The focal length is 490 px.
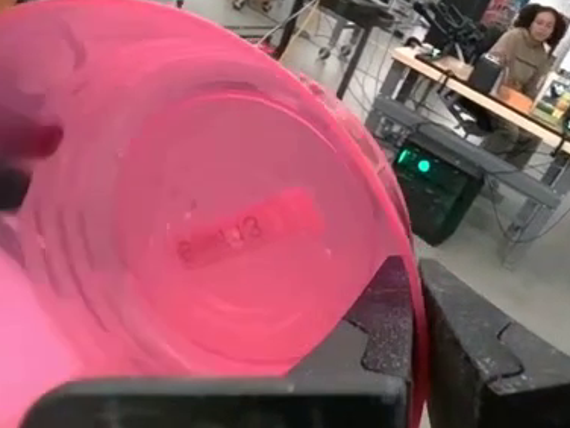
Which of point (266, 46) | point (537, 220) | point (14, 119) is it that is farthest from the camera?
point (266, 46)

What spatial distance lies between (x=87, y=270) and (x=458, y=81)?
3009 millimetres

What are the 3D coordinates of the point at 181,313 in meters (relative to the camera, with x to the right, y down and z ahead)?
(-0.031, 0.030, 0.158)

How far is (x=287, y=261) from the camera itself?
0.145 meters

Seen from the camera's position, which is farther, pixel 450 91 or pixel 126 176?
pixel 450 91

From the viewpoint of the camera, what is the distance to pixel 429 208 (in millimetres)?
2898

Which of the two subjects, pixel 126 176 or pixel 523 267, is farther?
pixel 523 267

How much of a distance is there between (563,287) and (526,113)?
1.219m

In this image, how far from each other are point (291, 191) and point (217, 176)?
22mm

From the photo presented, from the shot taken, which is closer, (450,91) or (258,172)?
(258,172)

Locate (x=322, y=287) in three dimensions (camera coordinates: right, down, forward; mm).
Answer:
(11, 21, 142)

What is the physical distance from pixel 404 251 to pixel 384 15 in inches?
128.97

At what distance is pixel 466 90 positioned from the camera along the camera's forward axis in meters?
2.786

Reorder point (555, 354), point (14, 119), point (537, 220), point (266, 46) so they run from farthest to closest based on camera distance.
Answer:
1. point (266, 46)
2. point (537, 220)
3. point (14, 119)
4. point (555, 354)

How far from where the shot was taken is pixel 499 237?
10.966 ft

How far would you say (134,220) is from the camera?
154mm

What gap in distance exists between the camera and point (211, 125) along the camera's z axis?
0.138 meters

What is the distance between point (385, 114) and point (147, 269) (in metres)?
3.159

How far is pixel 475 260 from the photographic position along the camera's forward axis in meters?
2.940

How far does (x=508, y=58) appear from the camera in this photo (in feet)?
9.685

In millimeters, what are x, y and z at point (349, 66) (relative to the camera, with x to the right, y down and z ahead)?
(459, -1040, 3383)

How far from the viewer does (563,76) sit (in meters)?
2.843

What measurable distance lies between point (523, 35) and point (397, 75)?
2.833 ft
